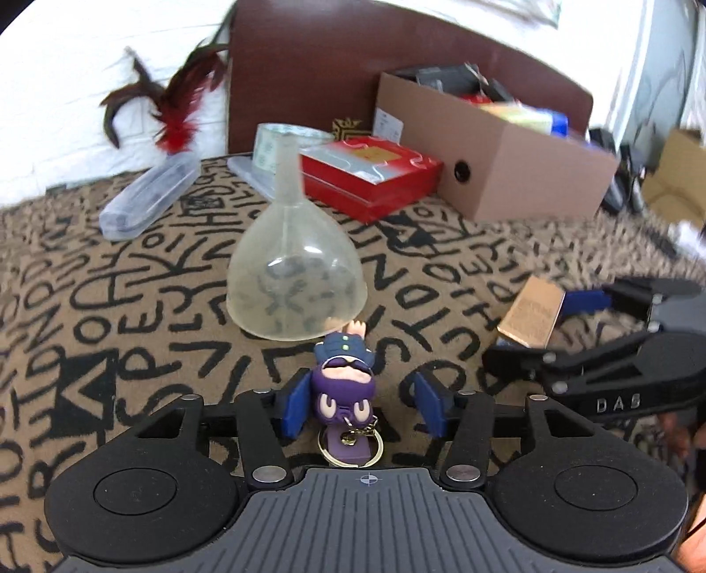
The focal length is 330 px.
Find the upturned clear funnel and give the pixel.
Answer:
[296, 282]

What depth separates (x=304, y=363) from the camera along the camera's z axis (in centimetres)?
17.0

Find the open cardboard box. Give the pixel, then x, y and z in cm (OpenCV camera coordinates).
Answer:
(499, 163), at (12.9, -13.2, 28.2)

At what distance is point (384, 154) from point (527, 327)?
0.774 feet

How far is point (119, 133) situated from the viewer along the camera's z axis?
12.49 inches

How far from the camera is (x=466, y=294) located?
0.764ft

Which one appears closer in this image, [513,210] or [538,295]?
[538,295]

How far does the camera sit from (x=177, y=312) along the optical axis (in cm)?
17.8

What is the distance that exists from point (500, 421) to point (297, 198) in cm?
13.0

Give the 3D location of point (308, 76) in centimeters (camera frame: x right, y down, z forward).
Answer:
(-8.1, -31.5, 38.3)

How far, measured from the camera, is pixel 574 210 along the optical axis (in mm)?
399

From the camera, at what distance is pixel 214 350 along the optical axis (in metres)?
0.164

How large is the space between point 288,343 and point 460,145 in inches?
10.69

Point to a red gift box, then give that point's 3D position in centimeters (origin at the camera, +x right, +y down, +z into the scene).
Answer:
(371,176), at (0.5, -10.3, 26.5)

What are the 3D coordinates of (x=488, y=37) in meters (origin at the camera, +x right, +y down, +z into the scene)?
(0.221, -0.473, 0.422)

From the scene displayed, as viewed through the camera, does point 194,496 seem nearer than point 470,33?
Yes

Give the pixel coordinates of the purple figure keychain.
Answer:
(344, 388)

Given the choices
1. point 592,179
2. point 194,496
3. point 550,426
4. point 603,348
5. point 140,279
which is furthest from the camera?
point 592,179

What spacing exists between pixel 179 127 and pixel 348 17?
0.920 feet

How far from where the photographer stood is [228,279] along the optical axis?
0.559 feet

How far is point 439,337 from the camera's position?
0.198m
